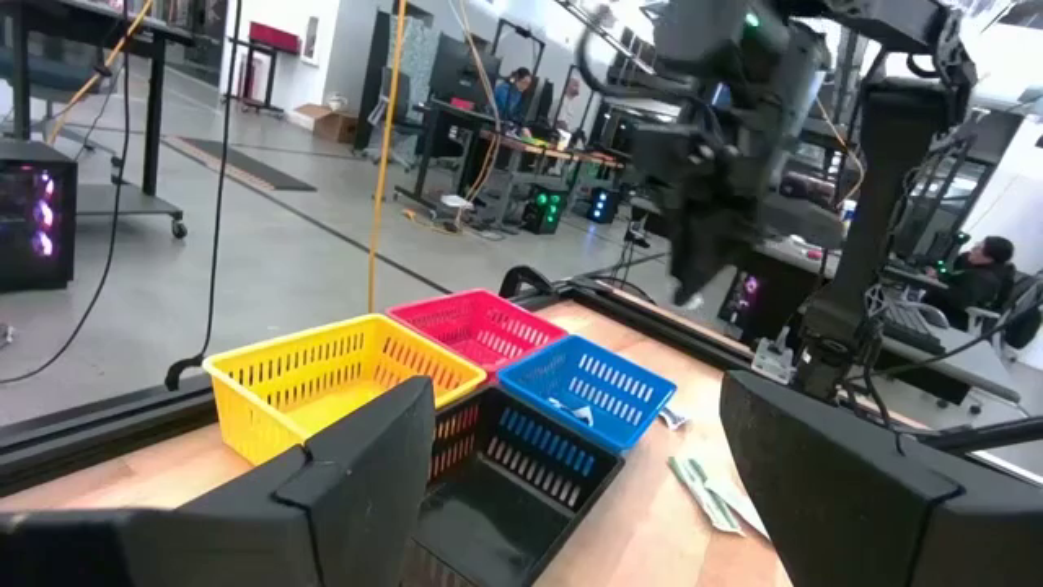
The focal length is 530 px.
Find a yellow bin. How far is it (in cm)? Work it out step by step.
Pixel: (302, 377)
Endpoints: (218, 414), (446, 350)
Apparent span = sqrt((446 - 218)**2 + (414 - 350)**2) = 237 px
Real span ~ 15.4 cm
Distance = focal length * real span / apparent span = 530 * 15.4 / 237 = 34.4 cm
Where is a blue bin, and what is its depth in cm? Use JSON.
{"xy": [577, 374], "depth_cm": 51.6}
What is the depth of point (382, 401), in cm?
9.0
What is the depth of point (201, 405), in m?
0.329
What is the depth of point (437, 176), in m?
4.328
